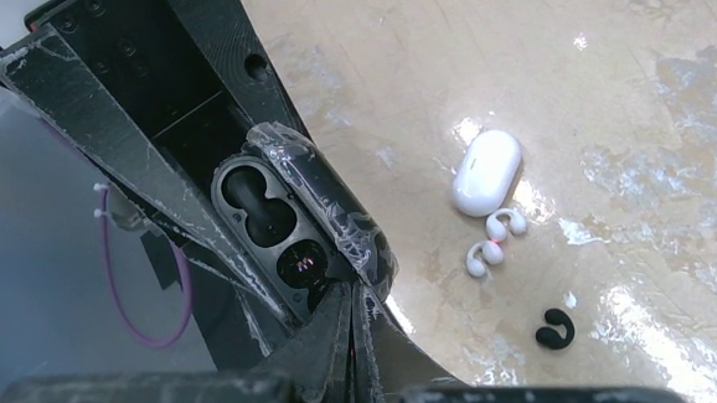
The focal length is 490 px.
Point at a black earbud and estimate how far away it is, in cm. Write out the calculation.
Location: (551, 334)
Endpoints: (549, 347), (565, 312)
Size in pixels = sqrt((565 - 549)**2 + (347 - 312)**2) = 38 px
Real size ~ 2.6 cm
Distance = focal length * real size / size in pixels = 490 * 2.6 / 38 = 33.5 cm
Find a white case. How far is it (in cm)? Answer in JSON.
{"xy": [486, 171], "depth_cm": 34.8}
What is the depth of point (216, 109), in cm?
18.8
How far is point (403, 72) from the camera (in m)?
0.424
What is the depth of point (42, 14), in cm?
15.5
